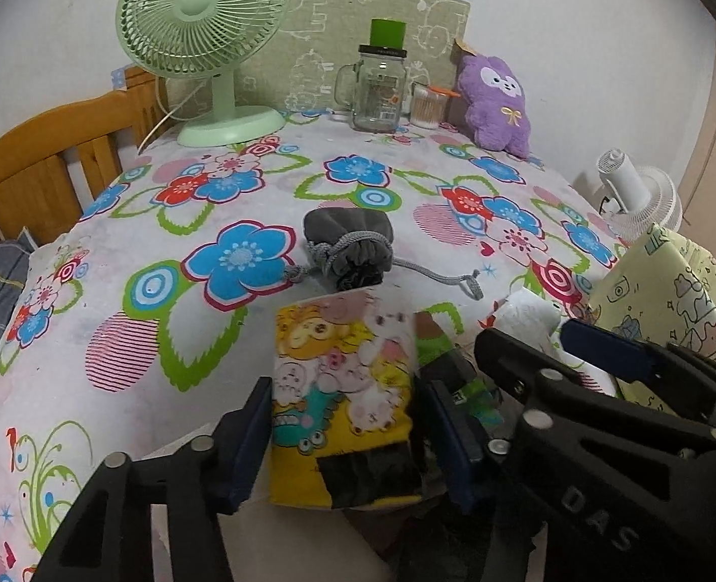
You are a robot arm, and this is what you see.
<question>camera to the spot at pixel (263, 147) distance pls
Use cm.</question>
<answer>Roughly 36.1 centimetres.</answer>
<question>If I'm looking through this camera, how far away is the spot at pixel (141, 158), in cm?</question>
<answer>Roughly 34.1 centimetres.</answer>
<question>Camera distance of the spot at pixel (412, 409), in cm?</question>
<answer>Roughly 9.4 centimetres.</answer>
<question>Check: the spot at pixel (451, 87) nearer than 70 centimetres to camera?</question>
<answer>Yes.</answer>
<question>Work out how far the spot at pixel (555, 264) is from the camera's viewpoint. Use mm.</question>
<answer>Roughly 246 millimetres.</answer>
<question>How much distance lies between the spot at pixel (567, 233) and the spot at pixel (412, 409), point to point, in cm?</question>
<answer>Roughly 32.0 centimetres.</answer>
